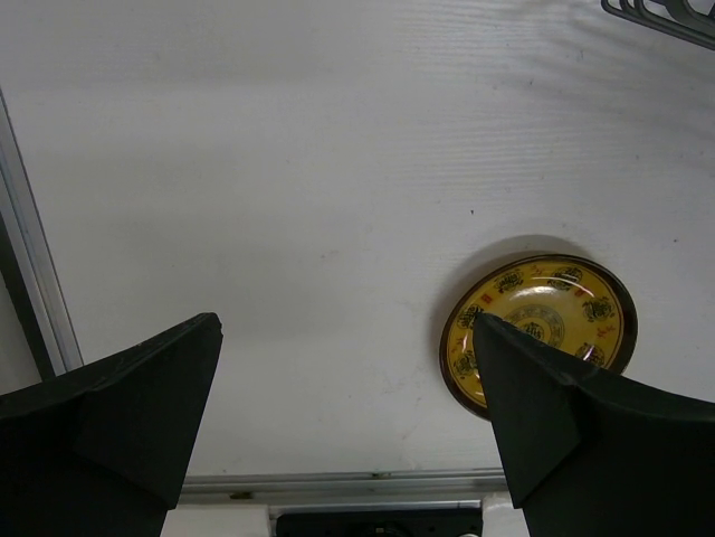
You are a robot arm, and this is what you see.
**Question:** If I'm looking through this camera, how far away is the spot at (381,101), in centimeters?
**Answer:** 27.9 cm

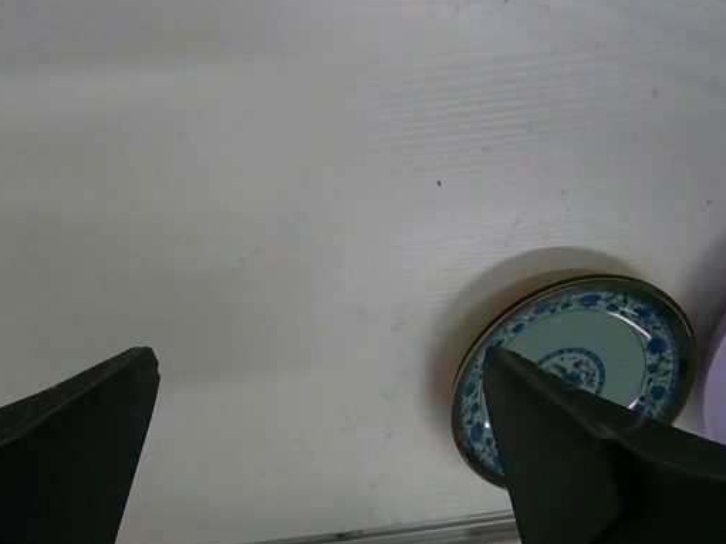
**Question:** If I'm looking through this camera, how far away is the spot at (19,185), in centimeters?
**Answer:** 26.5 cm

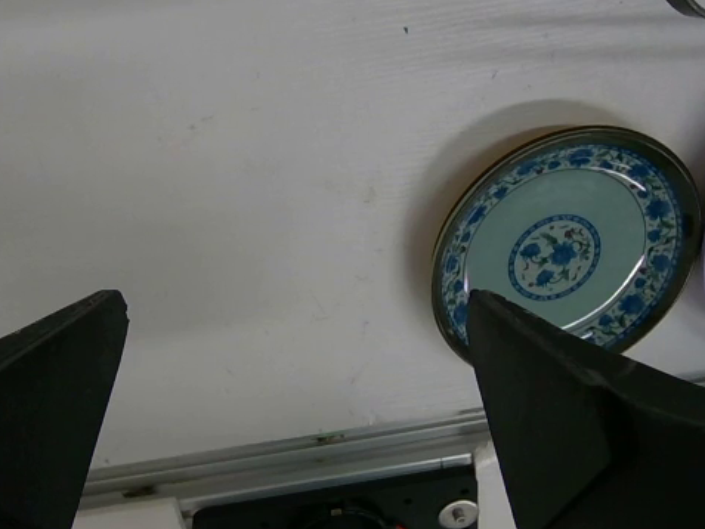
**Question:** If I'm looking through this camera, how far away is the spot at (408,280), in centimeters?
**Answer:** 33.2 cm

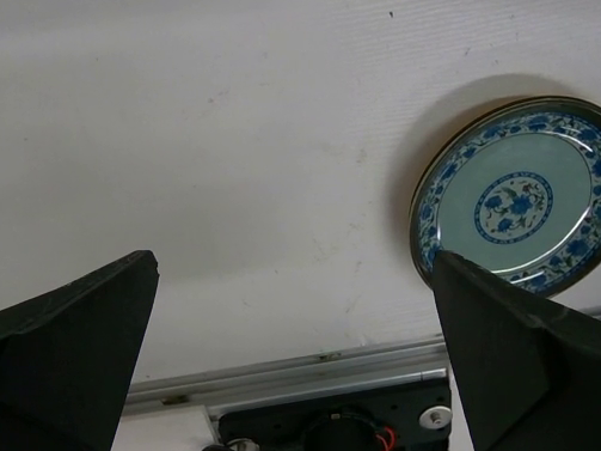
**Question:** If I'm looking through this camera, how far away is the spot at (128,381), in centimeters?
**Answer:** 13.4 cm

